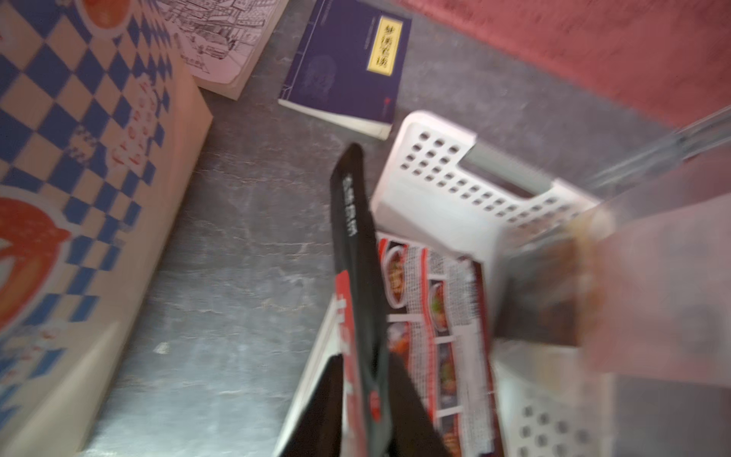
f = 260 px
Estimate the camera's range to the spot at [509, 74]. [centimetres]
I'd estimate 37.8 cm.
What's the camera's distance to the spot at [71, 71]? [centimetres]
Approximately 9.2 cm.
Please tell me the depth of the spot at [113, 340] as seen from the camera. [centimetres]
Its depth is about 17.0 cm.
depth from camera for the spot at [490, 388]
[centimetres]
That's 22.7 cm.
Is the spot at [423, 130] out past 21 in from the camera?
no
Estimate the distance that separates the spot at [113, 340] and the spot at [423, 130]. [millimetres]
I get 270 mm.
